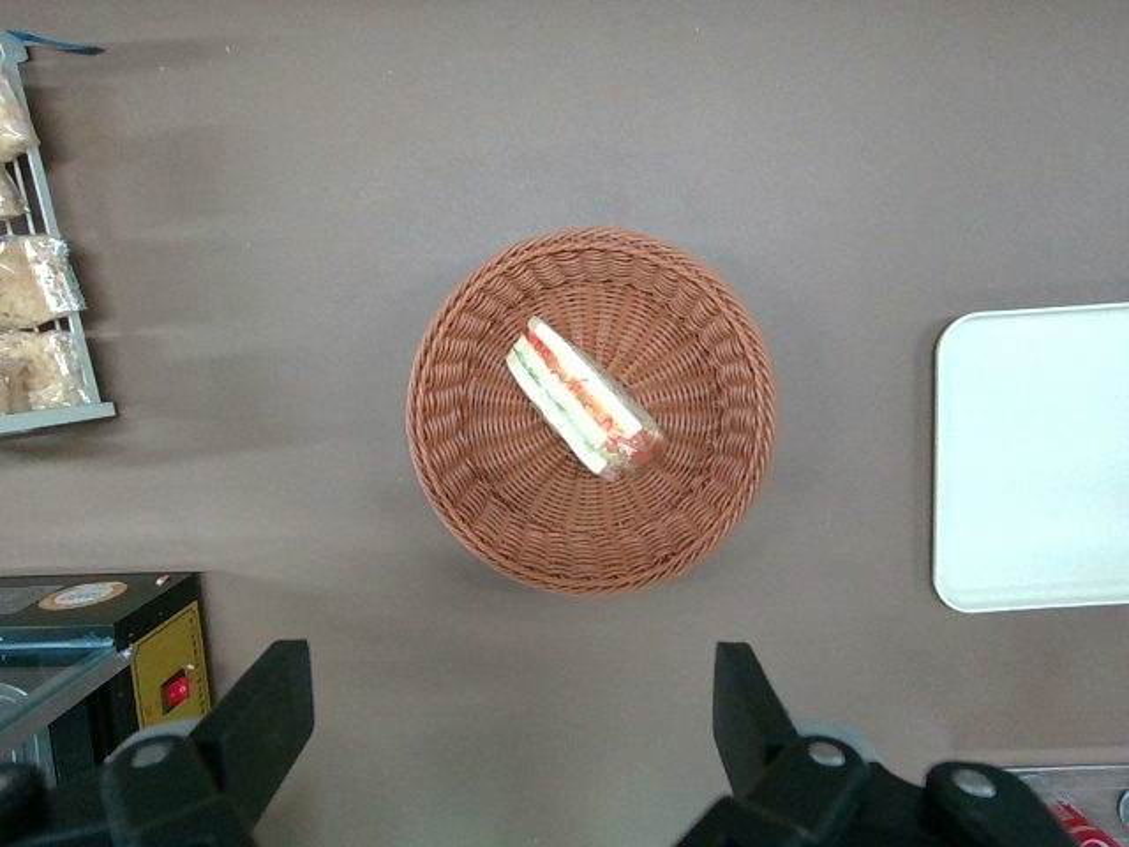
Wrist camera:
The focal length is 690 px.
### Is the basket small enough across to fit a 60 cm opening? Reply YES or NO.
YES

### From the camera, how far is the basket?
Approximately 59.7 cm

